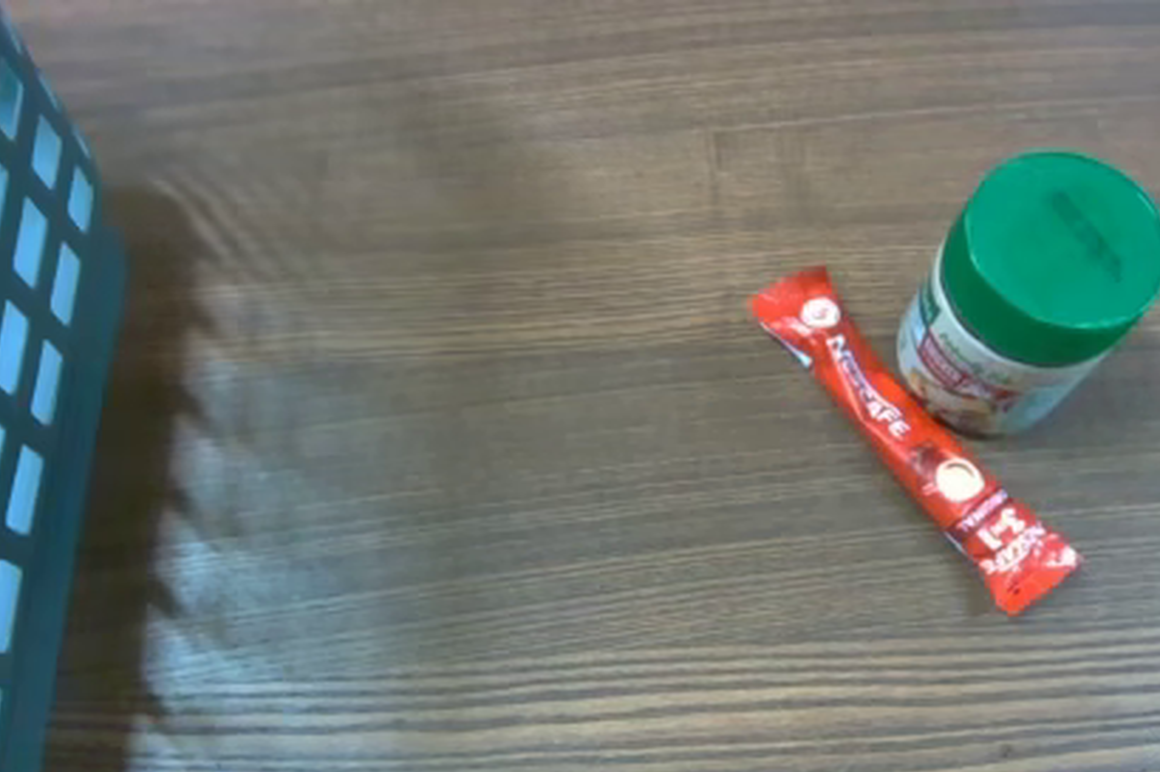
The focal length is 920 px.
The distance between the lens and the green cap is 28.3 centimeters.
The real-world width of the green cap is close to 6.3 centimeters.
